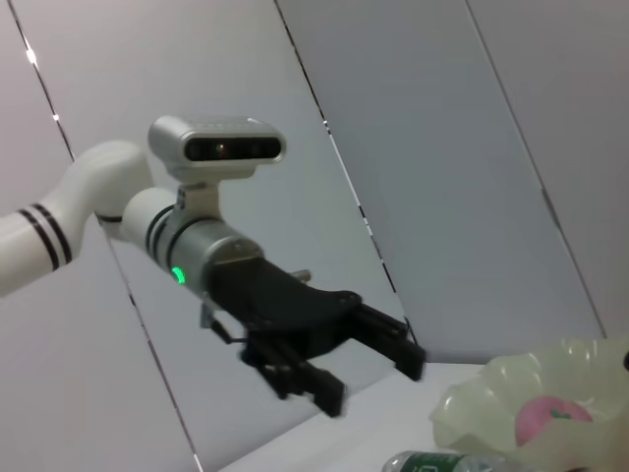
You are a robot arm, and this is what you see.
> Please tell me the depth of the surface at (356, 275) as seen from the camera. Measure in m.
It's roughly 1.002 meters from the lens.
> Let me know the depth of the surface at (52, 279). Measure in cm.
Somewhere near 82.6 centimeters.
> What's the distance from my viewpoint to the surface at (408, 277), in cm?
The camera is 97.0 centimeters from the surface at (408, 277).
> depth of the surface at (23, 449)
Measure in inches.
I'd estimate 31.0 inches.
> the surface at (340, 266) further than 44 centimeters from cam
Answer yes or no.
yes
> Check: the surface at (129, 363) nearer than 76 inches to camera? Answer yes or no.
yes
